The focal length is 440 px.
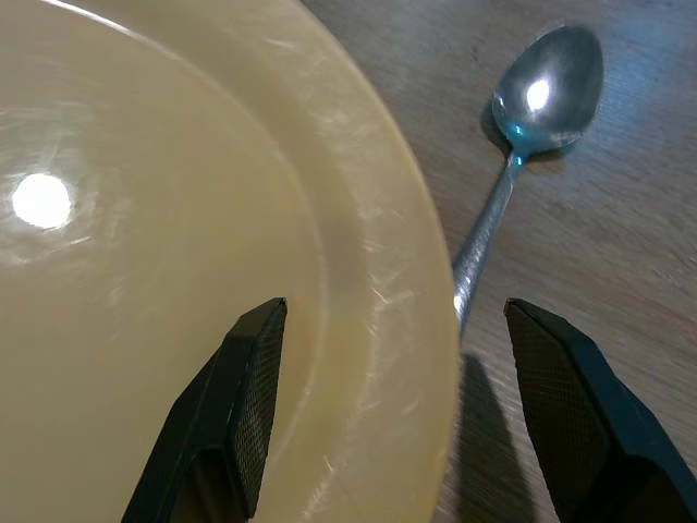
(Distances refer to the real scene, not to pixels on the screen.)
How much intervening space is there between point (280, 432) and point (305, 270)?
0.039 metres

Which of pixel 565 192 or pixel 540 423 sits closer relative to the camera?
pixel 540 423

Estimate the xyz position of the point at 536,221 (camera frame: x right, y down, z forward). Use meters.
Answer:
(0.053, -0.010, 0.125)

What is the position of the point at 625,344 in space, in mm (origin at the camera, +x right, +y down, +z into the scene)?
(70, 23, 112)

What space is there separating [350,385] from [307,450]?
1.7 centimetres

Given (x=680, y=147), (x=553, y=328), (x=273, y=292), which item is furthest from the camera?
(x=680, y=147)

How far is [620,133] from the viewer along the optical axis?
0.469 ft

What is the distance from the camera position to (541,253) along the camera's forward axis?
12.1 centimetres

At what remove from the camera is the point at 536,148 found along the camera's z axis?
0.454 feet

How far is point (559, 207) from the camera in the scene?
0.128 m

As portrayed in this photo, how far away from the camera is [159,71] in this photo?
13.1 centimetres

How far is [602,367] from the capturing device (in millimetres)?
77

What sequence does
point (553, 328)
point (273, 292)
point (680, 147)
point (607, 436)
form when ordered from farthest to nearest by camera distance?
point (680, 147)
point (273, 292)
point (553, 328)
point (607, 436)

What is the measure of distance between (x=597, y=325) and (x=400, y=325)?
0.177ft

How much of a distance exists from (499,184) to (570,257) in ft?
0.095

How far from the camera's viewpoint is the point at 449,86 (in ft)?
0.510

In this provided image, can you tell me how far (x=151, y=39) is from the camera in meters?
0.132

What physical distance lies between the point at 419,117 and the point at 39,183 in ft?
0.360

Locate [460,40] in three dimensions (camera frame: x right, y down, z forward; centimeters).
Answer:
(4.3, -8.5, 17.4)

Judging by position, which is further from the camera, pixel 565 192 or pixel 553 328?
pixel 565 192

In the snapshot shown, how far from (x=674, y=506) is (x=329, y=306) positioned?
74mm

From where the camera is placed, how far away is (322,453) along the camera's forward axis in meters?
0.095
